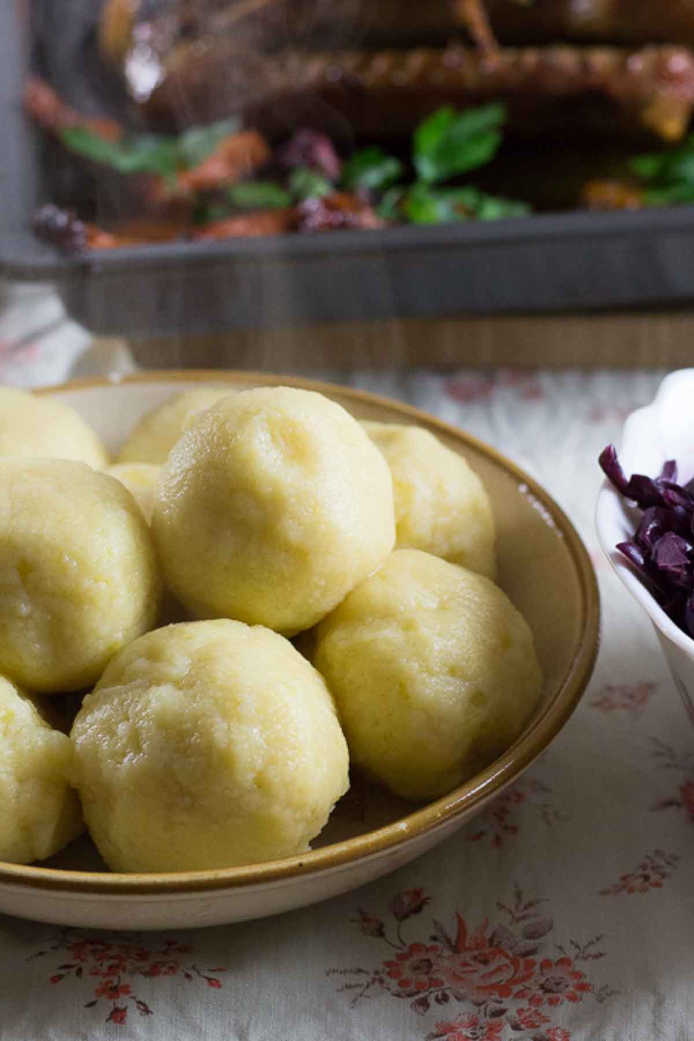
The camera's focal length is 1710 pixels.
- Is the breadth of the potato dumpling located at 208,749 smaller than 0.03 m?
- no
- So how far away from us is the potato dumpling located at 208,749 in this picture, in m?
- about 0.41 m
